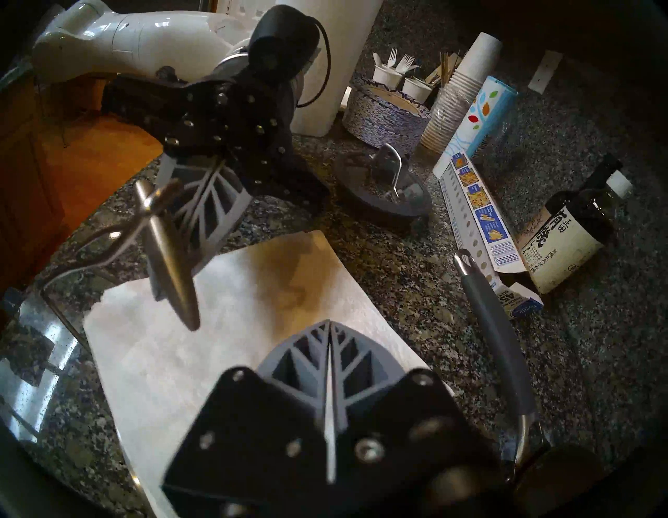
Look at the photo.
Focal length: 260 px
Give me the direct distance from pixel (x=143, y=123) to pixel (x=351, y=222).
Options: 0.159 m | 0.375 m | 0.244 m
0.244 m
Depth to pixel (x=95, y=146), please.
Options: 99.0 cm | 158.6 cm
158.6 cm
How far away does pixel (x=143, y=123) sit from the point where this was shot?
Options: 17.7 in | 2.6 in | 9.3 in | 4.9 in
4.9 in
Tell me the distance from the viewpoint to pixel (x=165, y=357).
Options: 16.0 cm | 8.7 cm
16.0 cm
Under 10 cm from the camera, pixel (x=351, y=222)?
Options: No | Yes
No
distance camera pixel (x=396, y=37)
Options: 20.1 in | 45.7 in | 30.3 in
30.3 in
